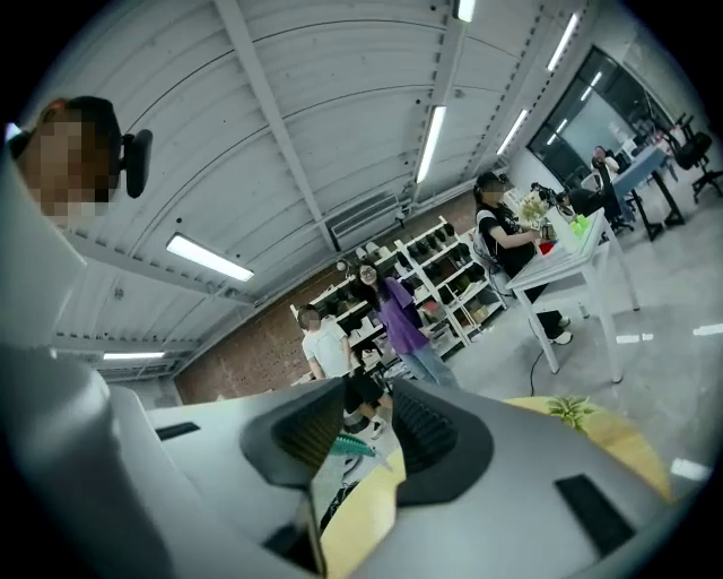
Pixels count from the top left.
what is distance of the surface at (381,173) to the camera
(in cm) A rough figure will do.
235 cm.

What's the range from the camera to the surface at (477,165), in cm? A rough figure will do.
The depth is 303 cm.

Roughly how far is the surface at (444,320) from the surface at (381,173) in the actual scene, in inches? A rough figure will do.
Roughly 98 in in a straight line.

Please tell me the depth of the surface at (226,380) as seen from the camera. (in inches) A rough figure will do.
Looks like 116 in.

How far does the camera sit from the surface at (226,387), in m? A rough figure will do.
Around 2.92 m.

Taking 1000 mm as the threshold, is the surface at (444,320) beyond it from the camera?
Yes

